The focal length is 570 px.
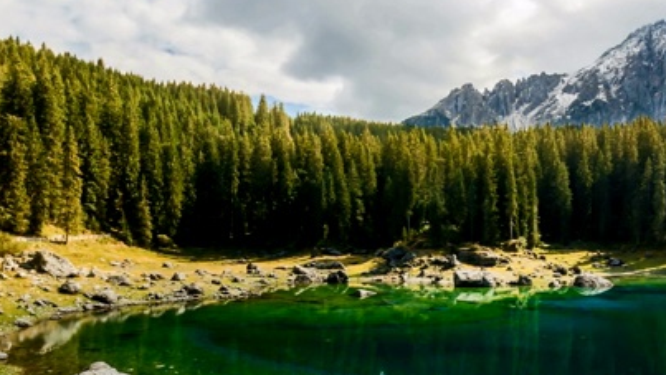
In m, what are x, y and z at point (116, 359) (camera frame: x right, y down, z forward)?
(-12.65, 10.24, 35.86)

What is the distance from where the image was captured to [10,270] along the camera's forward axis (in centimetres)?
5602

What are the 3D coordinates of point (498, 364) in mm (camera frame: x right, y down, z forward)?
(10552, 11278, 35277)

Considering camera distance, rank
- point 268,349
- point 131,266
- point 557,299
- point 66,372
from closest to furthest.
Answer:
point 66,372 → point 268,349 → point 557,299 → point 131,266

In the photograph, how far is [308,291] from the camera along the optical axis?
224ft

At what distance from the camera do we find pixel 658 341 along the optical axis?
39.1 metres

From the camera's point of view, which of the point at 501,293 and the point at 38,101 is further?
the point at 38,101

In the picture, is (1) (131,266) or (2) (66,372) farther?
(1) (131,266)

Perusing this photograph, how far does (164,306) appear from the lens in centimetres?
5817

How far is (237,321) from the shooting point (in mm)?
50067

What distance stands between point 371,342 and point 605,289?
3892cm

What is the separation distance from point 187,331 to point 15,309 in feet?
43.9

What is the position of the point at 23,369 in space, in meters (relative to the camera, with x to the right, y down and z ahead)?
(-16.08, 9.62, 32.47)

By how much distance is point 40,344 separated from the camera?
128 ft

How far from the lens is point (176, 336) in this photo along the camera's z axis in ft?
143

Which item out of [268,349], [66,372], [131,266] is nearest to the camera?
[66,372]

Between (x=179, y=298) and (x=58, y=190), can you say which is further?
(x=58, y=190)

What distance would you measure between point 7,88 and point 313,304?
2122 inches

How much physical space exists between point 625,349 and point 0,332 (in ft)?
138

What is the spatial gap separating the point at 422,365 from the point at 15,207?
58.2m

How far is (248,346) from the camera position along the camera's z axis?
40.4 m

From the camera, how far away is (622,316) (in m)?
49.1

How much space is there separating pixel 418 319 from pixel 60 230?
51.8 m
